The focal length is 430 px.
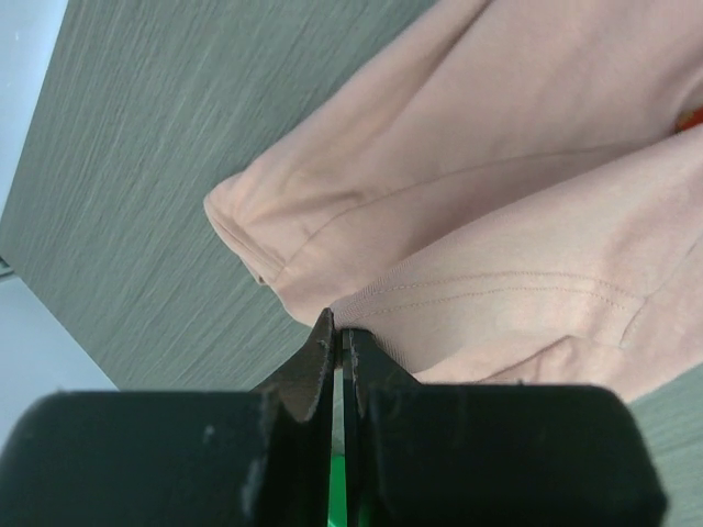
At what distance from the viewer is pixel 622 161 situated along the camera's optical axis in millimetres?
186

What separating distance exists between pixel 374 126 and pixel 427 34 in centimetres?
5.3

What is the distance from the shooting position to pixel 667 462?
245 millimetres

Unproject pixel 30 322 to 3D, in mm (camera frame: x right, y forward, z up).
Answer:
(-361, 478, -63)

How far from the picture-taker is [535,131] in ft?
0.70

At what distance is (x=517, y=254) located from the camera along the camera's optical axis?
19.0cm

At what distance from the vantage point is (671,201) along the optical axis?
0.18 metres

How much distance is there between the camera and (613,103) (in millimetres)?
197

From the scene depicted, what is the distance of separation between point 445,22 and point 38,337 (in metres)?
0.52

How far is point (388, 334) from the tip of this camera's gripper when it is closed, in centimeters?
1.7

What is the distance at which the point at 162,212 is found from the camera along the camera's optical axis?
13.22 inches

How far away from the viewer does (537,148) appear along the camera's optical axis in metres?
0.22

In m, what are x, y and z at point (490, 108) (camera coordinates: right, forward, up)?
(0.070, 0.218, 0.080)

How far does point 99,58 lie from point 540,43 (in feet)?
0.97

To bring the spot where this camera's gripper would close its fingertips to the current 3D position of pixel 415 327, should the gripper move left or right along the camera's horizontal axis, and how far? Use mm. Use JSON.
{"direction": "right", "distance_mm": 27}

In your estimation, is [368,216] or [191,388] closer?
[368,216]

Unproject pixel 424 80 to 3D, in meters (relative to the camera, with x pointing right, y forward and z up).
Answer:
(0.038, 0.227, 0.098)

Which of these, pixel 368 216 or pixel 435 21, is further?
pixel 368 216

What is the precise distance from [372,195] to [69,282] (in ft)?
1.10

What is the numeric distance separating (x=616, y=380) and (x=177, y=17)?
0.34m

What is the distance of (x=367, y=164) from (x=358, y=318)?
14.0 cm

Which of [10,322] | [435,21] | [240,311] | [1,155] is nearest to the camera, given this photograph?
[435,21]

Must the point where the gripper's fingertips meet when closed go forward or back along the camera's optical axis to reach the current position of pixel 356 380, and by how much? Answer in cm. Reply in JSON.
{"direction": "back", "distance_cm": 6.3}

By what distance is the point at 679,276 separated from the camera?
200mm

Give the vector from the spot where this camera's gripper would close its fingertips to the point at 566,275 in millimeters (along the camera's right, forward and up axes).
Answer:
(103, 51, 14)

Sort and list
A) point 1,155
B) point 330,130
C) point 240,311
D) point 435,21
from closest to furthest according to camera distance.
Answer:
point 435,21
point 330,130
point 240,311
point 1,155

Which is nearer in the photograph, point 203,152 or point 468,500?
point 468,500
